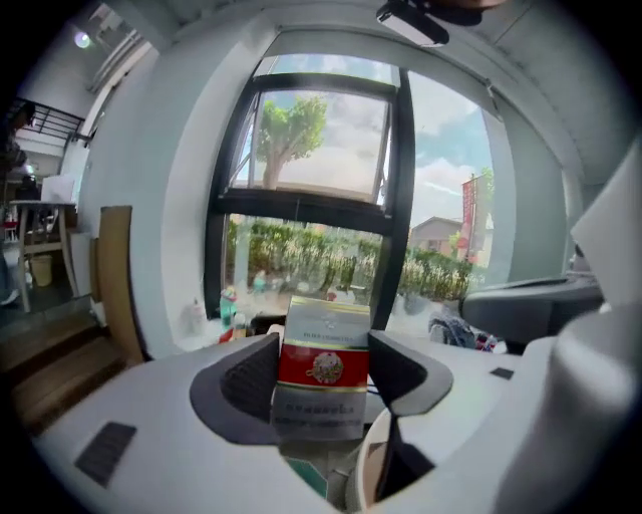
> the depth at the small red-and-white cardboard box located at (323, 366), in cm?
around 9.3 centimeters
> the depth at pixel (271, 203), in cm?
around 65.6 centimeters
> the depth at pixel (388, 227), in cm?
around 64.9 centimeters
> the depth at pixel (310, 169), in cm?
around 70.2 centimeters
